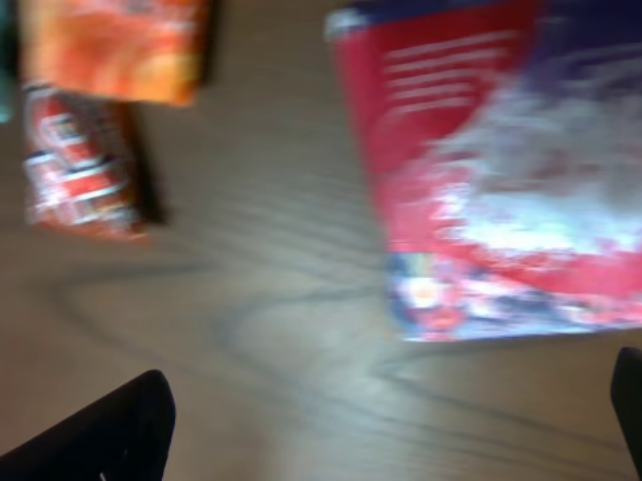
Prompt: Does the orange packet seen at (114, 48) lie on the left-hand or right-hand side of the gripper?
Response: Left

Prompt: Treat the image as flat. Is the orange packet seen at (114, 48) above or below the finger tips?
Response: Above

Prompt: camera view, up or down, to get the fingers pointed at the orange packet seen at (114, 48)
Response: Up

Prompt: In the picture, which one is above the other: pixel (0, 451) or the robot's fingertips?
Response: The robot's fingertips

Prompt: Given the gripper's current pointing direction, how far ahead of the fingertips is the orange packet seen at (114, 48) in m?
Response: 0.098 meters

